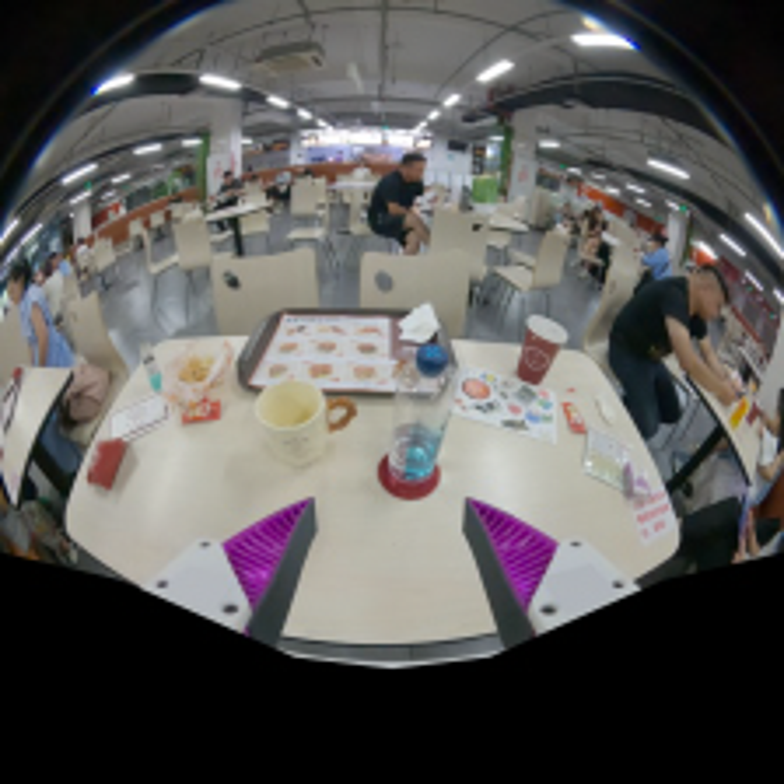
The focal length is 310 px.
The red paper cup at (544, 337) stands 12.5cm high.
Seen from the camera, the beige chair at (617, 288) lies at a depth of 118.7cm.
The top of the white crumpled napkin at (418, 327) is 4.1cm above the table.
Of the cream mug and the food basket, the cream mug is taller.
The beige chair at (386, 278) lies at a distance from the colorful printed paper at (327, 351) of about 33.8cm.
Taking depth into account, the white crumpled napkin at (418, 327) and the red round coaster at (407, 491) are 39.1cm apart.
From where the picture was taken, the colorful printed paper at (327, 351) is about 62.3cm away.
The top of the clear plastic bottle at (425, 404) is 21.9cm above the table.
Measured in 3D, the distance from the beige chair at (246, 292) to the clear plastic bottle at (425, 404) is 78.4cm.
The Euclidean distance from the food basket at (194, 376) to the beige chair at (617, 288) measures 175.9cm.
